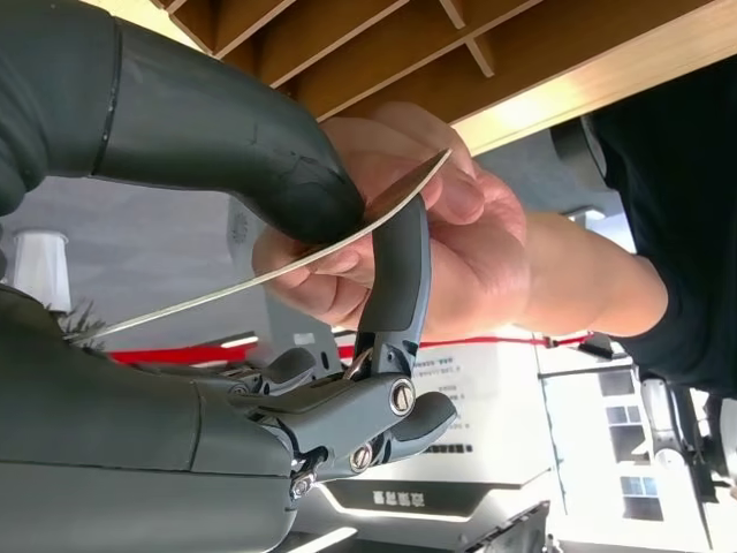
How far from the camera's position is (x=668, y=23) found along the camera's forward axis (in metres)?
0.186

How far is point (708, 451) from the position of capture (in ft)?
5.294

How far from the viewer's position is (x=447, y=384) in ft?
19.367

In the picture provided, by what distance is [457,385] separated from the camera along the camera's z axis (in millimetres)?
5815

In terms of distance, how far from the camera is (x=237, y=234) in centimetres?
152.8
